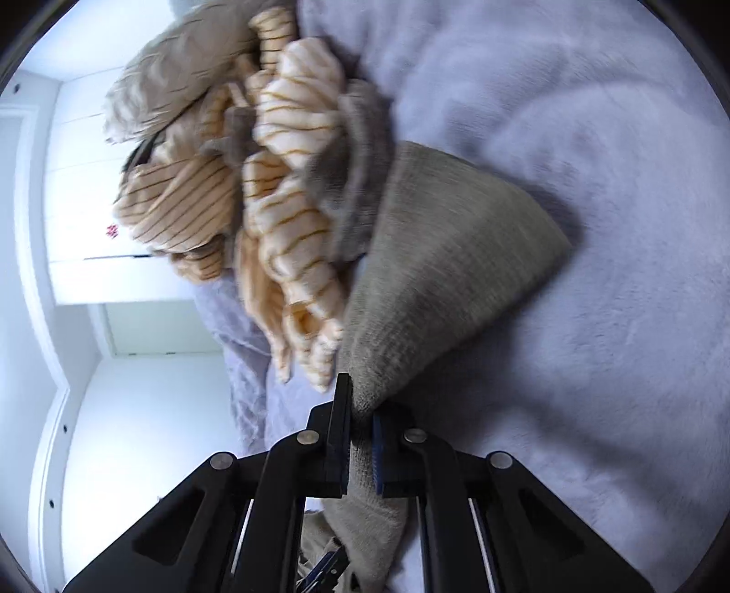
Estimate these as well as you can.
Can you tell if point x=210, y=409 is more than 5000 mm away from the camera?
Nope.
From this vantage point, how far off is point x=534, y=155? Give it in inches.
Approximately 2.9 in.
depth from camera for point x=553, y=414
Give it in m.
Approximately 0.073 m.
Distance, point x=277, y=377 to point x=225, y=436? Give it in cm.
Approximately 204.8 cm.
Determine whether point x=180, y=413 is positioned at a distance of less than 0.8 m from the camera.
Nope.
